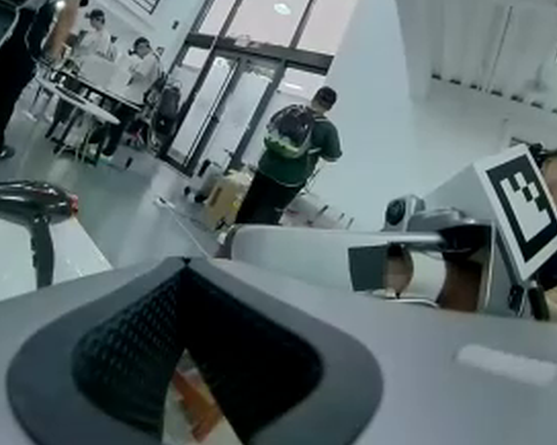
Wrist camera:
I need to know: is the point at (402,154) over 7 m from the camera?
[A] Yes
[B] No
[B] No
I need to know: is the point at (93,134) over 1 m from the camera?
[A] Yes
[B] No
[A] Yes
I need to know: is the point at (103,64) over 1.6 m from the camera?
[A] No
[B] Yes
[B] Yes
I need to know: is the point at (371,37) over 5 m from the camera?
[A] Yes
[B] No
[B] No
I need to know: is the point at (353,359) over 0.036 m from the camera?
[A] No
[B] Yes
[B] Yes
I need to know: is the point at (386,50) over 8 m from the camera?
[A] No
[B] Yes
[A] No
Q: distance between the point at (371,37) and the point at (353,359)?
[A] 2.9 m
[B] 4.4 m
[B] 4.4 m
